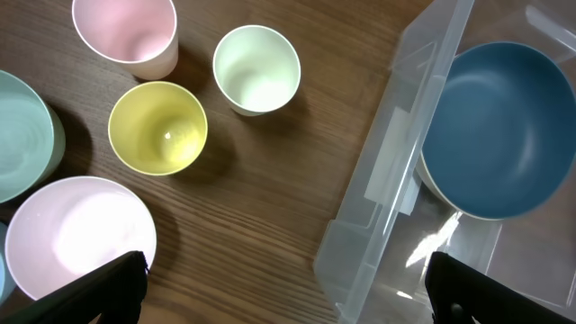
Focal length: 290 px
**Question:** If the pale green bowl located at [18, 135] were slid sideways to the nearer side edge of the photo, which edge would it reach, left or right?
**Answer:** left

**Question:** Asked to hand over the right-hand one of the two as seen in the picture, which would you give, the yellow cup located at [157, 128] or the white cup located at [256, 68]?
**Answer:** the white cup

**Question:** If a sheet slid horizontally across the camera's lens and covered the pink cup located at [127, 35] before the white cup located at [256, 68], which side did it come in from, left or right?
**Answer:** left

**Question:** If the camera had to dodge the pink bowl located at [76, 236], which way should it dodge, right or left?
**Answer:** right

**Question:** Suppose the pink cup located at [127, 35] stays put and the gripper edges left from the camera's view. Does the gap between them shrink?
**Answer:** yes

